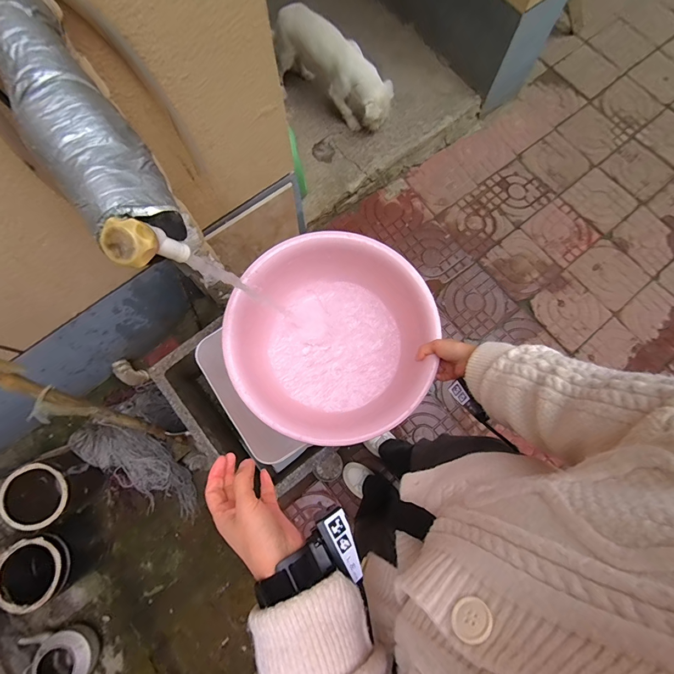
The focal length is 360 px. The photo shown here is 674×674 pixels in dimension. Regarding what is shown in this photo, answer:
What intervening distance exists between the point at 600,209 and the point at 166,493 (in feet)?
6.717

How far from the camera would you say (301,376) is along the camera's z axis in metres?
0.724

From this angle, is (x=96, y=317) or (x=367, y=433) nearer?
(x=367, y=433)

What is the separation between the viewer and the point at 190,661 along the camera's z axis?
1100 mm

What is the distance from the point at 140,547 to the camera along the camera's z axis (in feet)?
3.810

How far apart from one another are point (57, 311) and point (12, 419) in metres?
0.526

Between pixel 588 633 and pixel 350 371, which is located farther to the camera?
pixel 350 371

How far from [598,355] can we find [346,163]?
1.225 metres

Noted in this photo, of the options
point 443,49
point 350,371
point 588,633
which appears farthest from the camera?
point 443,49

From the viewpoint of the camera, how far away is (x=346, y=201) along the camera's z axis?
144.0cm

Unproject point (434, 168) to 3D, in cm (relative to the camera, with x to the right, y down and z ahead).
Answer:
(41.9, -72.3, 152.9)

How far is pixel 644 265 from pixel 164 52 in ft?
5.835

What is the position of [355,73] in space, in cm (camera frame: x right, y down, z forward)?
(6.4, -91.3, 123.6)

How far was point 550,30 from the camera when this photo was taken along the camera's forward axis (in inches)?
63.87

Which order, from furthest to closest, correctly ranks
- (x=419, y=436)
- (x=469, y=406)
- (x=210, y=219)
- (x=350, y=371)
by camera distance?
(x=419, y=436)
(x=210, y=219)
(x=350, y=371)
(x=469, y=406)

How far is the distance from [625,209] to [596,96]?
60.7 centimetres

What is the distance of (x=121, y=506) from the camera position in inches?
46.10

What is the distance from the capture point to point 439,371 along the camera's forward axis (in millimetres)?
635

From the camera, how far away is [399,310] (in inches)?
26.53

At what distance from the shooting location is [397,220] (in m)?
1.485

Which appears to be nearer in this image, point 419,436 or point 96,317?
point 96,317

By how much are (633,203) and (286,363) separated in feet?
5.692

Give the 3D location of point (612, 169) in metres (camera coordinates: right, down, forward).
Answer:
(1.249, -0.759, 1.617)
